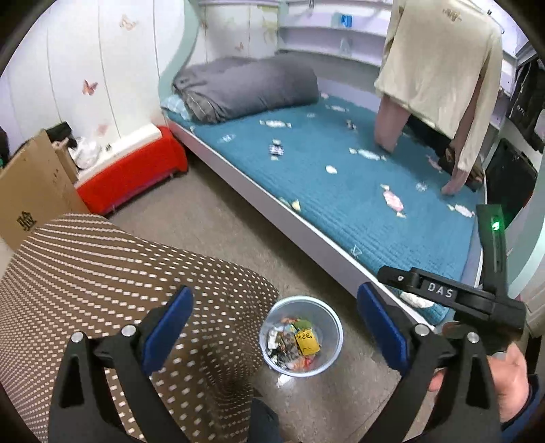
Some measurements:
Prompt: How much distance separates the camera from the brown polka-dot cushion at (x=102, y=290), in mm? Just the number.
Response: 155

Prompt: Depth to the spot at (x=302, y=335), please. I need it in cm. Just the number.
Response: 64.5

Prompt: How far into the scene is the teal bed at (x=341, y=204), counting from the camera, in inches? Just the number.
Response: 24.4

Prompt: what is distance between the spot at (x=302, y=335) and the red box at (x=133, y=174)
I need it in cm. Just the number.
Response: 130.7

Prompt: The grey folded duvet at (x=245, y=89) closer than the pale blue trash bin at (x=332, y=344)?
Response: no

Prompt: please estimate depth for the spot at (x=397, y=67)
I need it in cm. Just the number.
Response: 45.2

